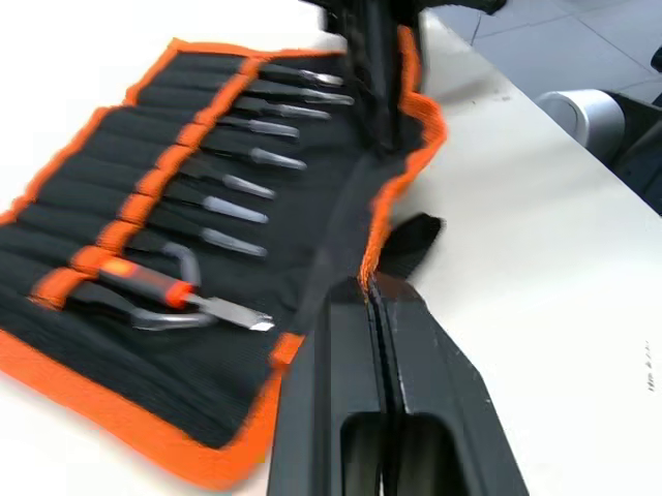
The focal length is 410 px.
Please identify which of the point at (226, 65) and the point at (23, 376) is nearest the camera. the point at (23, 376)
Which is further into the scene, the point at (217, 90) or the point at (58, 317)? the point at (217, 90)
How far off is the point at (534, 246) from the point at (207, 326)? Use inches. about 4.8 inches
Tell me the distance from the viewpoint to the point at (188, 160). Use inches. about 7.4 inches
